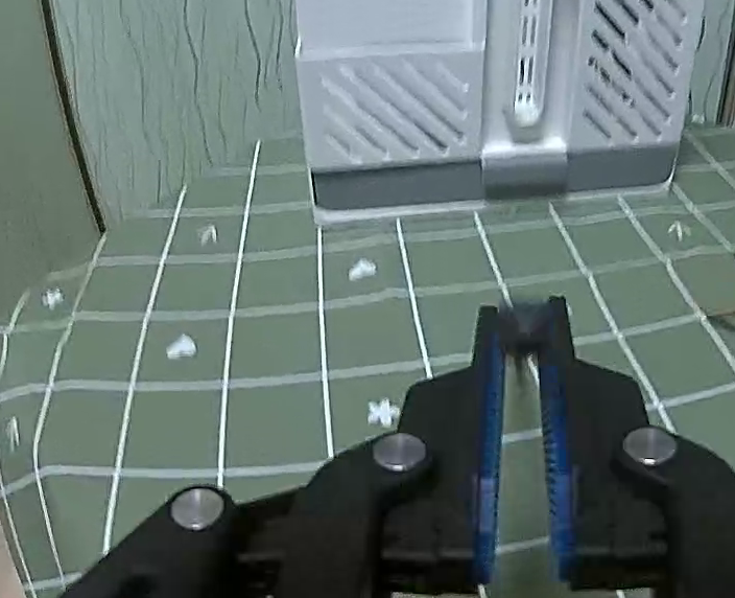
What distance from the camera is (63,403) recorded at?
0.983 ft

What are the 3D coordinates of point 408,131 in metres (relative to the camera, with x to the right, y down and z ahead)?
(0.023, -0.095, 0.358)

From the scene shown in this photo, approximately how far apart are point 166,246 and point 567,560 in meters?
0.364

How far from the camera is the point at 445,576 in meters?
0.068

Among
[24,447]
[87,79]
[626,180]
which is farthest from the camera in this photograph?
[87,79]

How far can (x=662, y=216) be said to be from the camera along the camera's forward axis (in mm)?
378

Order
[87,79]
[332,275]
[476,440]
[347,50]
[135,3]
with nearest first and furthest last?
[476,440], [347,50], [332,275], [135,3], [87,79]

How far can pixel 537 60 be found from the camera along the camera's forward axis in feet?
1.108

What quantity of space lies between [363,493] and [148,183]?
92.6 centimetres

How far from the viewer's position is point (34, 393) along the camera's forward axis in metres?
0.305

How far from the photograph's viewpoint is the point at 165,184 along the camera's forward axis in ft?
3.008

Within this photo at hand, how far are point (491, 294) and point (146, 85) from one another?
66.2 cm

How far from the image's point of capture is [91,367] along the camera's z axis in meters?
0.317

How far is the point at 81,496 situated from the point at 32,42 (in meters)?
0.732

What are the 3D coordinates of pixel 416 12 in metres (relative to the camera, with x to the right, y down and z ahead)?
(0.023, -0.156, 0.328)

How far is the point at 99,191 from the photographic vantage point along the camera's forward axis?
952mm

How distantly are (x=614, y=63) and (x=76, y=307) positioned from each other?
1.140 feet

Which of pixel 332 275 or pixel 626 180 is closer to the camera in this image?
pixel 332 275

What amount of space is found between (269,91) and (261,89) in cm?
1.2

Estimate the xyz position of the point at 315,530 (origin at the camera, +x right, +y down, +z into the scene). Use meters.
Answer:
(-0.007, 0.026, 0.070)

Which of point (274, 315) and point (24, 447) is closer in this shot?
point (24, 447)

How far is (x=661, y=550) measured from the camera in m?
0.064

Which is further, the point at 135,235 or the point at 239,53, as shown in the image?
the point at 239,53
